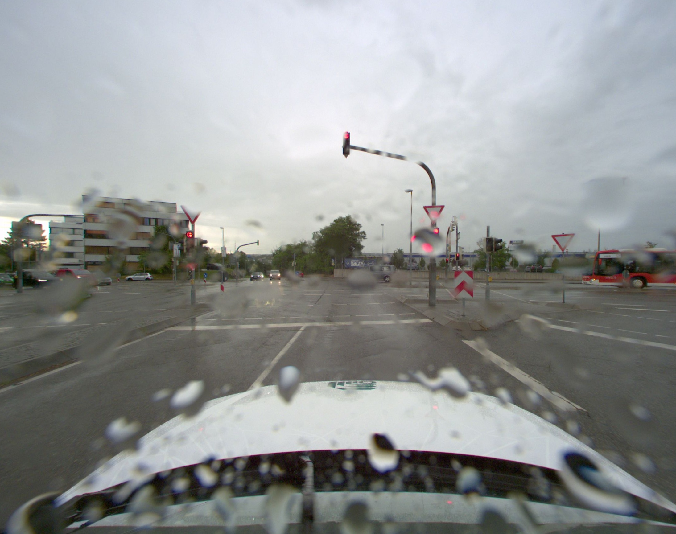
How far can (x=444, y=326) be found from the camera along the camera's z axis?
824 centimetres

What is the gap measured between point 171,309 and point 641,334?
48.6 ft

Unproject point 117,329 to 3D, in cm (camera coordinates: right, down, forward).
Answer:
(-519, 144, 724)

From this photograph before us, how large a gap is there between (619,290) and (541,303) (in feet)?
40.9

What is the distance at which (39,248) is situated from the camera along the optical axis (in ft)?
78.9

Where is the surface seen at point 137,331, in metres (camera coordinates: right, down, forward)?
(-4.71, 1.49, 7.20)

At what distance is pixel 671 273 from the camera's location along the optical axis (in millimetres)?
20809

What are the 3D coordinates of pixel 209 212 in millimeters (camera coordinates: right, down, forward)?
(-4969, -2075, 11798)

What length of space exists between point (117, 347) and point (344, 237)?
156ft

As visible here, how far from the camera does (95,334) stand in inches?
267

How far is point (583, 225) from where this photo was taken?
463 inches

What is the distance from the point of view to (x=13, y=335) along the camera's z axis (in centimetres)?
802

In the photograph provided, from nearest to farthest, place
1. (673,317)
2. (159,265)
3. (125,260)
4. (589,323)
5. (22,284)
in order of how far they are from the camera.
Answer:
1. (589,323)
2. (673,317)
3. (22,284)
4. (159,265)
5. (125,260)

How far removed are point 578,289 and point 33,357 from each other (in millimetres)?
27148

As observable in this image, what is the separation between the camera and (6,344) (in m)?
6.82

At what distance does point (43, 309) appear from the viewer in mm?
13182

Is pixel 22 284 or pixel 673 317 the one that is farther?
pixel 22 284

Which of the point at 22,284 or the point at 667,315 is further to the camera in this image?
the point at 22,284

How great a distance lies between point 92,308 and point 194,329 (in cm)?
885

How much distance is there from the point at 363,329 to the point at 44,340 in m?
7.51

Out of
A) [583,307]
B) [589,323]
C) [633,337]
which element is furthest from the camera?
[583,307]

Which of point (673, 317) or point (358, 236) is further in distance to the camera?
point (358, 236)

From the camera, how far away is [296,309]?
37.3 feet
